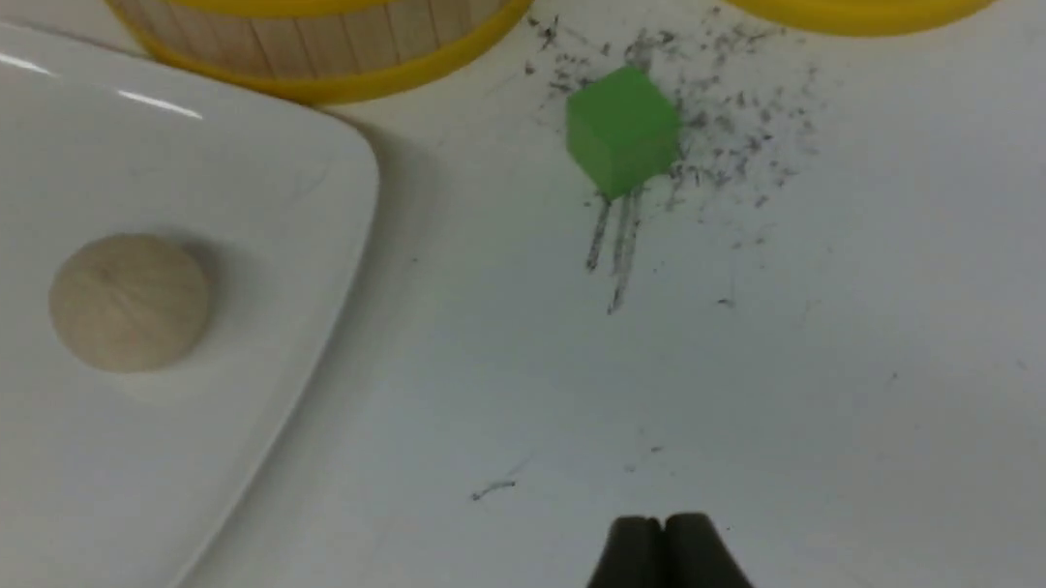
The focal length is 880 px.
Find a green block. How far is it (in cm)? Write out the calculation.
Position in the image: (624, 124)
Endpoints: (572, 158), (671, 104)
Apparent size = sqrt((671 - 572)^2 + (158 - 104)^2) = 113 px
True size: about 4.8 cm
Distance from the camera = focal length * true size / apparent size = 880 * 4.8 / 113 = 37.4 cm
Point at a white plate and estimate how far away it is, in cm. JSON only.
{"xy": [137, 148], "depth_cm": 37.4}
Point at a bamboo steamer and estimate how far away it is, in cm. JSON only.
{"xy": [318, 46], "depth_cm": 36.2}
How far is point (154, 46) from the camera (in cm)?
38.6
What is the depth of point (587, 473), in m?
0.327
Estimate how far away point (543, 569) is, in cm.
31.2
